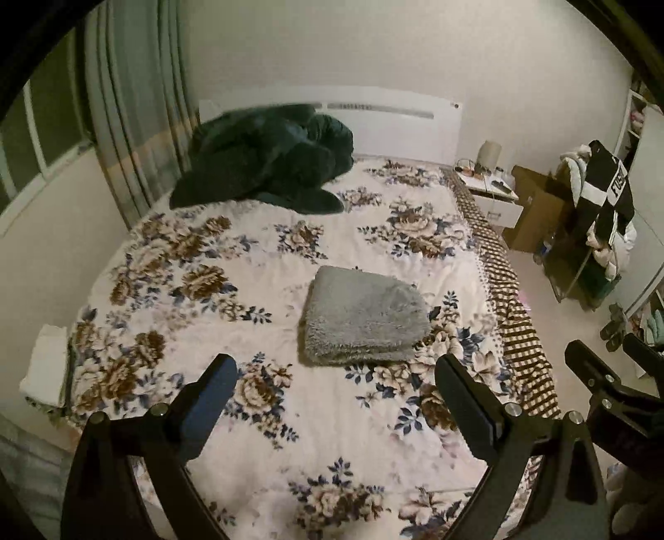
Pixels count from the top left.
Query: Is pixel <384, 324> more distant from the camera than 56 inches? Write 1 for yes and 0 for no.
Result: 0
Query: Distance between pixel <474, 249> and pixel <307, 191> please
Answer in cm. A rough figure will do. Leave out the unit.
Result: 82
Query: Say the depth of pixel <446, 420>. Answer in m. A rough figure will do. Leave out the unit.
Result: 0.55
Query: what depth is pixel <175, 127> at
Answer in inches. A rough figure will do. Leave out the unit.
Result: 53
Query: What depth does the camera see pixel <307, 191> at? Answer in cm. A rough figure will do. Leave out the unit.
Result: 114
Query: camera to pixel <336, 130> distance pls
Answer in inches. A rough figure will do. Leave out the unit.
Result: 56
